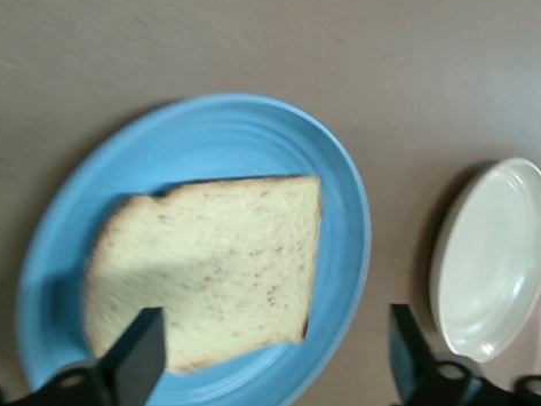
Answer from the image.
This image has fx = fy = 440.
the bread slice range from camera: 0.24 metres
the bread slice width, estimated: 0.13 metres
